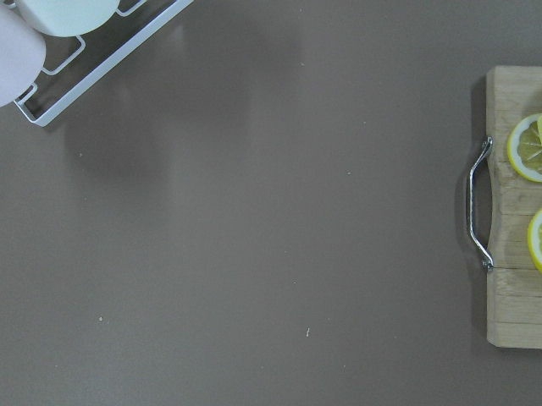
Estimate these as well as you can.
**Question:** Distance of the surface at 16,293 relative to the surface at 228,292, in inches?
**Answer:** 7.7 inches

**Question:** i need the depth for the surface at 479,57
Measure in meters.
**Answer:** 0.354 meters

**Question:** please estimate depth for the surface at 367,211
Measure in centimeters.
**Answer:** 35.0 centimeters

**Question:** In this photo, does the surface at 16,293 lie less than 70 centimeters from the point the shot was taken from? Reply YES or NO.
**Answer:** YES

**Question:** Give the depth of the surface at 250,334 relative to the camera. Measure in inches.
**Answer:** 13.7 inches

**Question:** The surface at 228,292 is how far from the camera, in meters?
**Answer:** 0.351 meters

